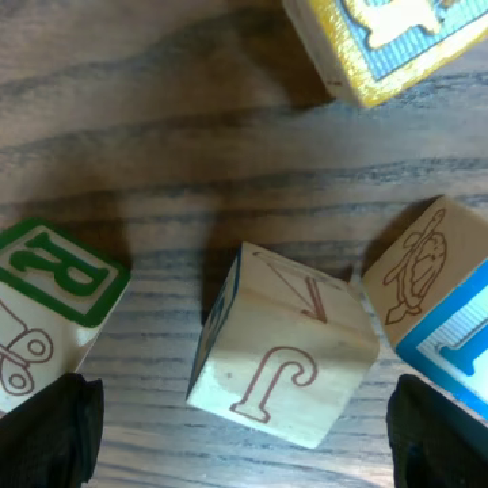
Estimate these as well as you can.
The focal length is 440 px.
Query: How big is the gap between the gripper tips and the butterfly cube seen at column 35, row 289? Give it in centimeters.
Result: 4.6 centimeters
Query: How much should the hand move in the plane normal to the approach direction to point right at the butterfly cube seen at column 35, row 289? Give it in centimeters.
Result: Left: 3.8 centimeters, then up: 2.5 centimeters
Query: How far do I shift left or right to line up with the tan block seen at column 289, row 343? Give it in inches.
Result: Right: 0.5 inches
